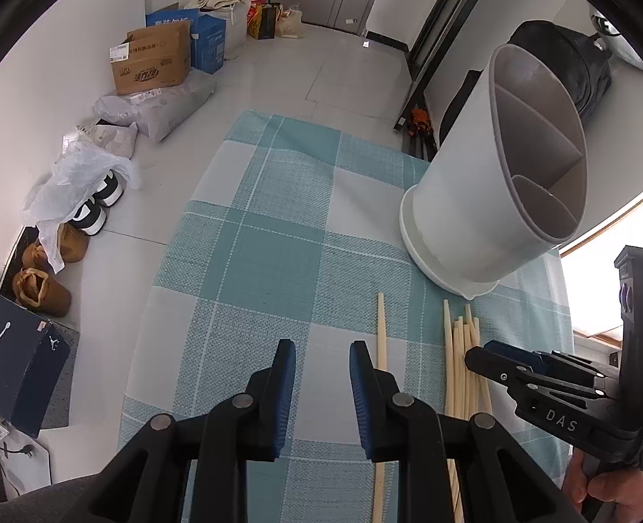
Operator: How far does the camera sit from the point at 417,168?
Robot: 267mm
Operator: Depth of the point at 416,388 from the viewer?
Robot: 164mm
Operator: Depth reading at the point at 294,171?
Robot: 221mm
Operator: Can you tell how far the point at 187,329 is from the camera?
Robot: 147mm
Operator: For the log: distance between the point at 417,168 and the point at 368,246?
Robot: 127mm
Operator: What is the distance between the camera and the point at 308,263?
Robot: 187mm
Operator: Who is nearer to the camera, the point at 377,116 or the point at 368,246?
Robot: the point at 368,246
